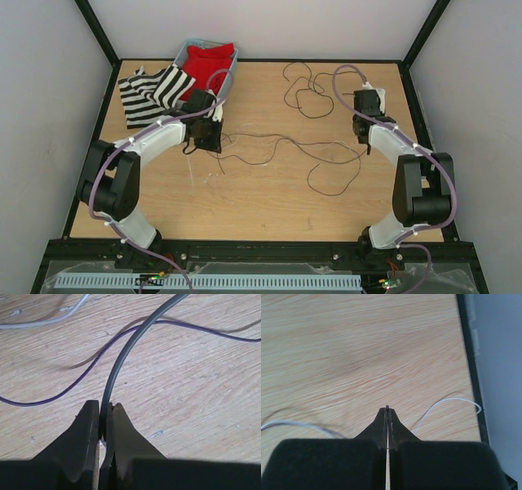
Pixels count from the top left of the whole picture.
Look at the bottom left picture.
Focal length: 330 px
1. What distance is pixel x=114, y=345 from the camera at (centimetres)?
19.4 cm
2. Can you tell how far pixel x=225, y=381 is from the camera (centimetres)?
23.1 cm
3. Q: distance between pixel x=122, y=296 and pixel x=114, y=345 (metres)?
0.029 m
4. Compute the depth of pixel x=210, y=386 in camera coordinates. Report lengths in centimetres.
22.9 cm
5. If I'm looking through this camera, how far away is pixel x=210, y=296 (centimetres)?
19.8 cm
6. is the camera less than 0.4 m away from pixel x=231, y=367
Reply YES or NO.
YES
